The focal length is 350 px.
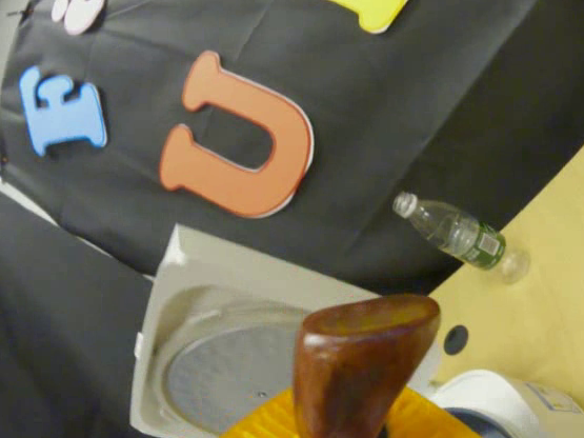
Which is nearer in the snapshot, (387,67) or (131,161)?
(387,67)

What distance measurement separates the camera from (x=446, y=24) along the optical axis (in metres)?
0.41

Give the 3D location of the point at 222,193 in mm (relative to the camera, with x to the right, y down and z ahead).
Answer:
(-138, -58, 660)

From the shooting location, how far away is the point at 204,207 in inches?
26.81

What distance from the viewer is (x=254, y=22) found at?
1.637ft

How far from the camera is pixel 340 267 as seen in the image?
0.64 meters

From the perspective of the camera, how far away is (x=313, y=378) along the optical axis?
0.07 meters

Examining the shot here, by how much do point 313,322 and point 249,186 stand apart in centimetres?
58.3

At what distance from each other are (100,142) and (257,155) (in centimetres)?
41.5

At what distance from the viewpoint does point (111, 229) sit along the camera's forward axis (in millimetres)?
764

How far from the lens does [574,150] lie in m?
0.43

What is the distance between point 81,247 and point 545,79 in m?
1.11

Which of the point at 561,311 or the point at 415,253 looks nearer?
the point at 561,311

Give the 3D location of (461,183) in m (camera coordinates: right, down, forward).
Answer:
(0.286, -0.073, 0.526)

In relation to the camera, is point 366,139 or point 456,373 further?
point 366,139

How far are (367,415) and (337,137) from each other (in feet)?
1.78

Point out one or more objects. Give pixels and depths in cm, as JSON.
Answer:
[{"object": "wooden spoon", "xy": [353, 384], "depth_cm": 6.5}]

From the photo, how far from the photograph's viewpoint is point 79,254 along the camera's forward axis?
31.46 inches
